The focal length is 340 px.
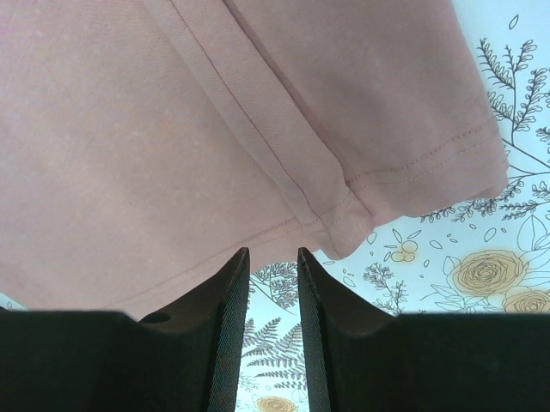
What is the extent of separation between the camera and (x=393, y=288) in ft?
0.708

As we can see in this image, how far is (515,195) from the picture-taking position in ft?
0.549

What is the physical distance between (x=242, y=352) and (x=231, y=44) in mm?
235

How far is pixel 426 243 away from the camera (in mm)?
191

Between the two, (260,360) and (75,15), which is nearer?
(75,15)

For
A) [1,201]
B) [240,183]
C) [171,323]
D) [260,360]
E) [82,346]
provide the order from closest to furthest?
[82,346] → [171,323] → [240,183] → [1,201] → [260,360]

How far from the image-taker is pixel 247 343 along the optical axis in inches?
10.72

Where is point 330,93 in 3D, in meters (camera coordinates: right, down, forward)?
(0.024, -0.051, 0.148)

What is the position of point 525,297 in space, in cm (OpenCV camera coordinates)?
(15.5, 5.4, 20.7)

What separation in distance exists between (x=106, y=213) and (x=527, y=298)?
26.5 centimetres

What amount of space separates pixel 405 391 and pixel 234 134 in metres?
0.145

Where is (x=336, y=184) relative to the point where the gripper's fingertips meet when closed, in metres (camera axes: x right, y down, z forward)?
(0.032, -0.032, 0.020)

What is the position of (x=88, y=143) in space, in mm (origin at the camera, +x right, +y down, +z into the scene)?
(-100, -35, 179)

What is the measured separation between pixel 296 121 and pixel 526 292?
0.581ft

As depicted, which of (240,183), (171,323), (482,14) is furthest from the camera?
(240,183)

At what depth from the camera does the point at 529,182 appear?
162mm

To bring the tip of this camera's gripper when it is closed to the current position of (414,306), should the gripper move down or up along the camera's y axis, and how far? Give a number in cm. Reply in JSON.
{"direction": "down", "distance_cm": 4.5}

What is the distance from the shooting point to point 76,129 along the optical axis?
17.5 centimetres

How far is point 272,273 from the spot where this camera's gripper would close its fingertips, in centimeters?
7.5

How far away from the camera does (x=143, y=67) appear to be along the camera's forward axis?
15.2 cm

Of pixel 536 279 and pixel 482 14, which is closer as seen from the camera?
pixel 482 14

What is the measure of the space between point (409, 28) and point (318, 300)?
112 mm

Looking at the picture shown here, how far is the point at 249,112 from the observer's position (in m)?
0.155

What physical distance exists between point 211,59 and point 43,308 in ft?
0.848

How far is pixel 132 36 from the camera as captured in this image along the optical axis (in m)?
0.145

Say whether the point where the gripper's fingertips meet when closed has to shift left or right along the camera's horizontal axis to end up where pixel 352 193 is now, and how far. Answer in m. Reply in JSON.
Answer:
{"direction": "right", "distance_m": 0.041}
